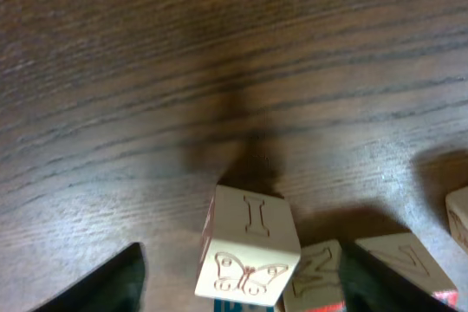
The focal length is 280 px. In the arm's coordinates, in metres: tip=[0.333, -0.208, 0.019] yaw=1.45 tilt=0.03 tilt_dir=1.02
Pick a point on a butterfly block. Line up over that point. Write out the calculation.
Butterfly block: pixel (250, 242)
Spot straight below the gripper: (241, 256)
Gap right in the image ~ 0.002 m
Gap up in the image ~ 0.007 m
Image right, in the arm's axes = (cos(yaw), sin(yaw)) = (cos(1.45), sin(1.45)) = (0.121, 0.993)
Image up, in the arm's axes = (-sin(yaw), cos(yaw)) = (-0.993, 0.121)
Move = gap right * image right + gap up * image up = 0.002 * (0.121, 0.993) + 0.007 * (-0.993, 0.121) = (-0.007, 0.003) m
Target = tip + move = (0.333, -0.208) + (-0.007, 0.003) = (0.326, -0.205) m
Distance to move = sqrt((-0.007)**2 + 0.003**2) = 0.008 m
Lined up to begin with (within 0.02 m)? 0.008 < 0.02, so yes
